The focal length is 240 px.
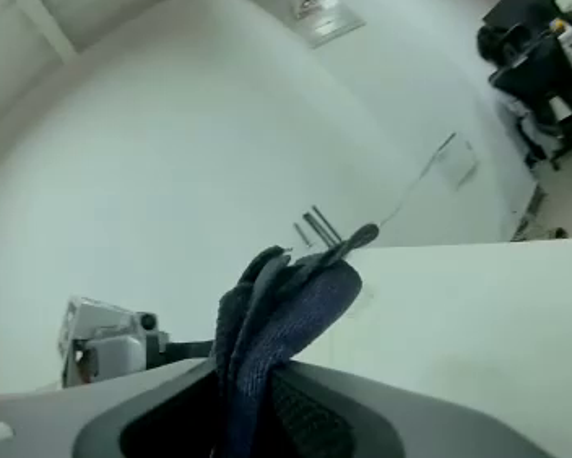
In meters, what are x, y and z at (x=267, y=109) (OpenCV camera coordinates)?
(-0.085, -0.627, 1.225)

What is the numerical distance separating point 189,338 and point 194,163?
84.2 cm

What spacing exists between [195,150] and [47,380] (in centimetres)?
151.5

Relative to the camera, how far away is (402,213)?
1.074m

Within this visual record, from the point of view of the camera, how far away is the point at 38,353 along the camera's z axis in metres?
0.827

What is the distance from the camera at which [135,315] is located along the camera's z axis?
207 mm

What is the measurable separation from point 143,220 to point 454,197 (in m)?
1.504

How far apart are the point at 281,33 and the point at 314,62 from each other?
0.239 meters

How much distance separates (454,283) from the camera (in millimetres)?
386

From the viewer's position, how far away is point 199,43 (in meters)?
1.207

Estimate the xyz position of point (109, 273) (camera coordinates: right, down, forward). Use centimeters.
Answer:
(-83.1, 21.1, 97.3)

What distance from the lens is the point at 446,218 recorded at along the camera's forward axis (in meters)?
1.107

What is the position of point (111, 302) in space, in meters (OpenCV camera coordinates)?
(-0.821, 0.353, 0.958)

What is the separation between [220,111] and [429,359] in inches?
50.89

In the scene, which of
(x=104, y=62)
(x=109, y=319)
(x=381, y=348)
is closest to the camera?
(x=109, y=319)

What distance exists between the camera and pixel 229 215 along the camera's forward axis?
1122 millimetres

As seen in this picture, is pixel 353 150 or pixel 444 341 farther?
pixel 353 150

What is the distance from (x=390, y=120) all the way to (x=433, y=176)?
1.073ft

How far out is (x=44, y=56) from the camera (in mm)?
944

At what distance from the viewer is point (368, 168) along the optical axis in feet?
3.944

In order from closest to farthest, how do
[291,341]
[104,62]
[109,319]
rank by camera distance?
[291,341] < [109,319] < [104,62]

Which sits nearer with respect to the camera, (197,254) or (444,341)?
(444,341)

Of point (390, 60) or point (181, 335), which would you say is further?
point (390, 60)
